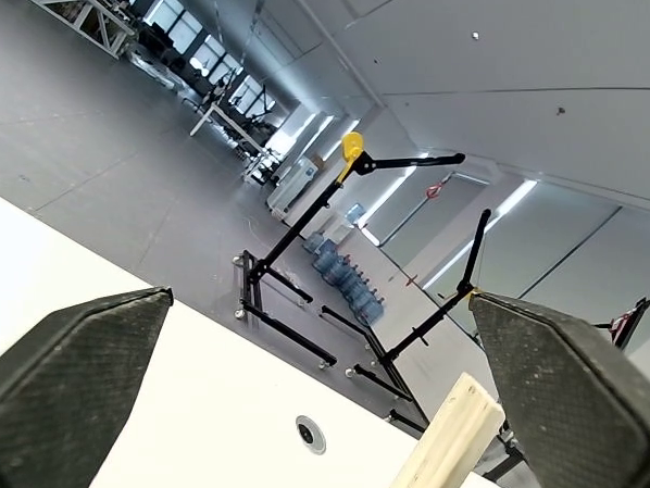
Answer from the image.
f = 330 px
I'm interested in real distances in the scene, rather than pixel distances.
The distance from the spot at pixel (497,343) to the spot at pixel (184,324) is 43 centimetres.
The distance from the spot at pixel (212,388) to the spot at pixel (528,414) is 39 centimetres.
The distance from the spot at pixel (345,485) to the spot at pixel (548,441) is 45 centimetres.
